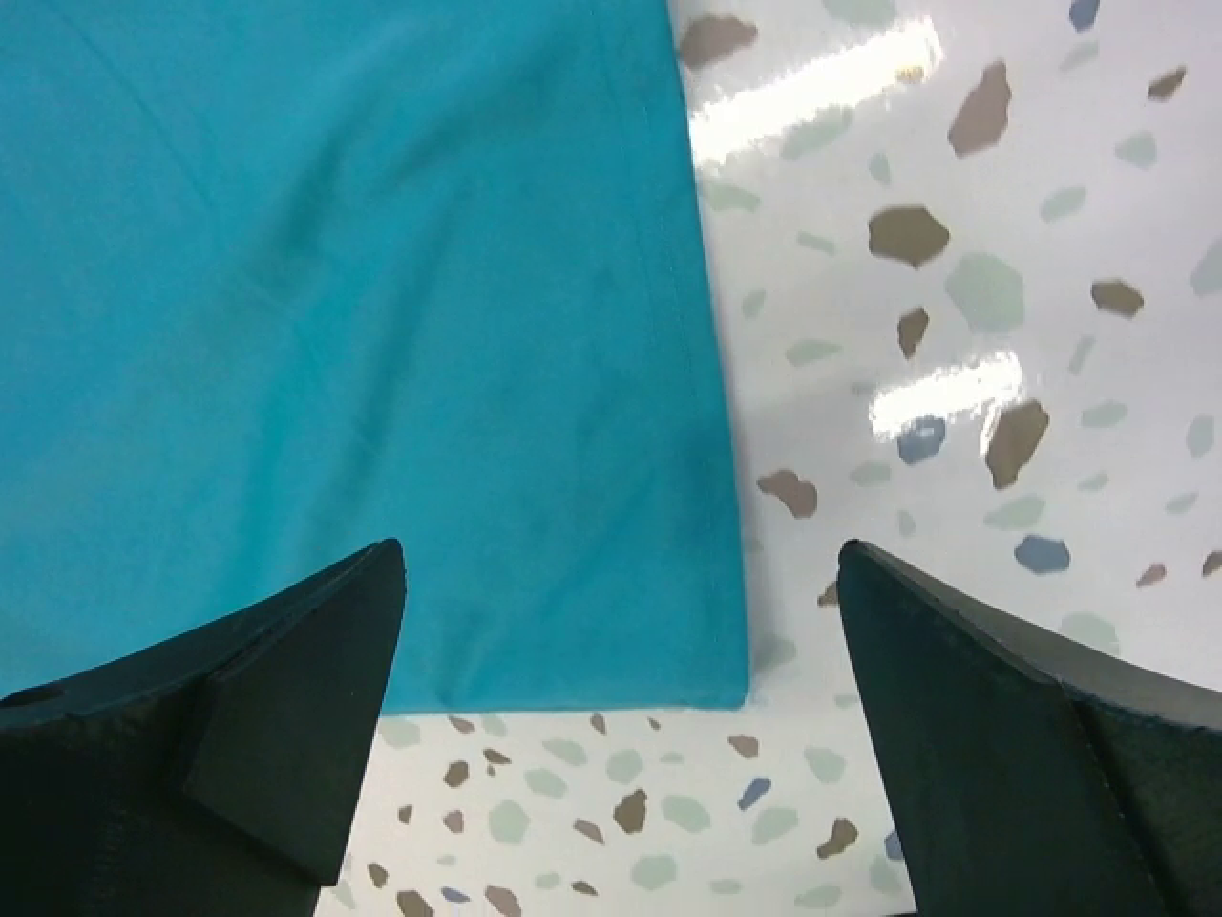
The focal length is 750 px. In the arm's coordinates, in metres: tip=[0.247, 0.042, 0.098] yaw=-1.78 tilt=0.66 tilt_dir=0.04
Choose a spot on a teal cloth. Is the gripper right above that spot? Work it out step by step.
Teal cloth: at (354, 281)
Going straight down, the gripper lands at: (677, 461)
Gap right in the image ~ -0.100 m
Gap up in the image ~ 0.054 m
Image right, in the arm's axes = (cos(yaw), sin(yaw)) = (cos(-1.78), sin(-1.78)) = (-0.208, -0.978)
Image up, in the arm's axes = (-sin(yaw), cos(yaw)) = (0.978, -0.208)
Move = gap right * image right + gap up * image up = -0.100 * (-0.208, -0.978) + 0.054 * (0.978, -0.208) = (0.074, 0.087) m
Goal = tip + move = (0.247, 0.042) + (0.074, 0.087) = (0.321, 0.129) m
Length of the move = sqrt(0.074**2 + 0.087**2) = 0.114 m
Lined up (within 0.02 m)? 0.114 >= 0.02, so no
